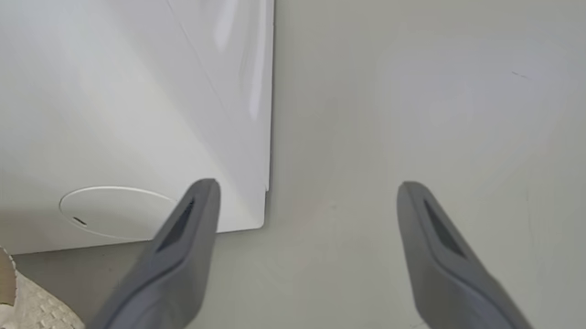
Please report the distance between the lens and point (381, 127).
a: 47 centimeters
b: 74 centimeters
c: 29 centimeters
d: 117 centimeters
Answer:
a: 47 centimeters
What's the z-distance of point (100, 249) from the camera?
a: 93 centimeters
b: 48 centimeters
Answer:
b: 48 centimeters
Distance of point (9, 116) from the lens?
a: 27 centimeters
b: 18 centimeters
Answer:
a: 27 centimeters
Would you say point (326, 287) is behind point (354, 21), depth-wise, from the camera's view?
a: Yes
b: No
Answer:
b: No
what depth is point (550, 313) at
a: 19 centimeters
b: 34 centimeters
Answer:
b: 34 centimeters
